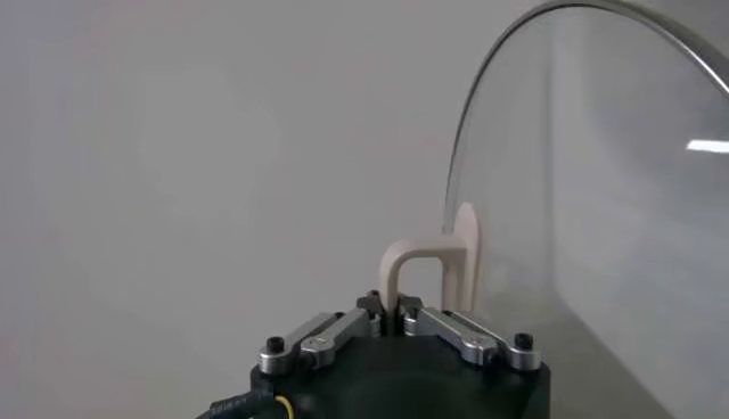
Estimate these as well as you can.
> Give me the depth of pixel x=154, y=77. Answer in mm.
It's about 532 millimetres away.
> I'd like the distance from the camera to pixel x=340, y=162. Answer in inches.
21.7 inches or so.
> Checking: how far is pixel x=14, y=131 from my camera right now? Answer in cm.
I'd say 54.4 centimetres.
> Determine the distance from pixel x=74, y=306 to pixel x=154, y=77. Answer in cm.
That's roughly 40.1 centimetres.
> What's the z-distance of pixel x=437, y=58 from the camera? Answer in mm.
Roughly 516 millimetres.
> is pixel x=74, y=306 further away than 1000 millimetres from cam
no
